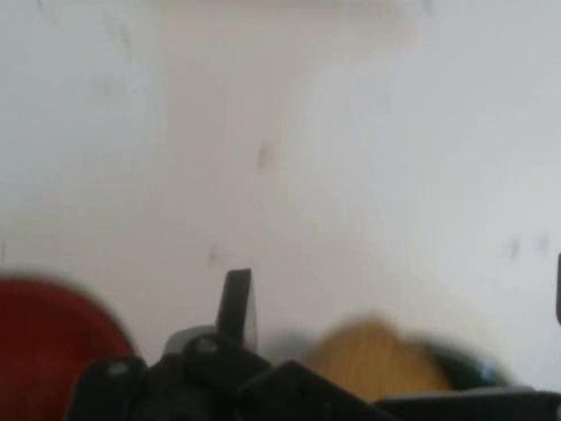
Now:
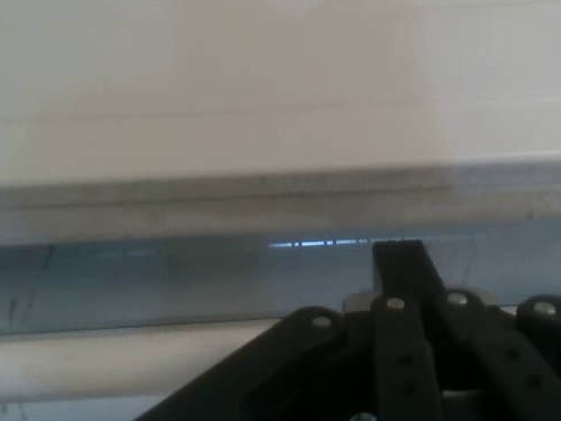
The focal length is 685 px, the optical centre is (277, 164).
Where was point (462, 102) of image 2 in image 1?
out of view
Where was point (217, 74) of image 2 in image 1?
out of view
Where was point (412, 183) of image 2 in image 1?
out of view
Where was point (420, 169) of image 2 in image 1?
out of view
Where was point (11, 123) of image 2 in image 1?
out of view
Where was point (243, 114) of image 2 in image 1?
out of view
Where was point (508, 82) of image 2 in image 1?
out of view
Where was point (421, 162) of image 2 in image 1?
out of view
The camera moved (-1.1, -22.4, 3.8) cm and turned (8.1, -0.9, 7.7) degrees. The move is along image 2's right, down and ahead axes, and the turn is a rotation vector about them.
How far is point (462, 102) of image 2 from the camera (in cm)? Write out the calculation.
In image 1: out of view, so can't triangulate
Depth by eye: about 20.8 cm
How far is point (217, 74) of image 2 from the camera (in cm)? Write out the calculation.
In image 1: out of view, so can't triangulate
Depth by eye: about 21.1 cm
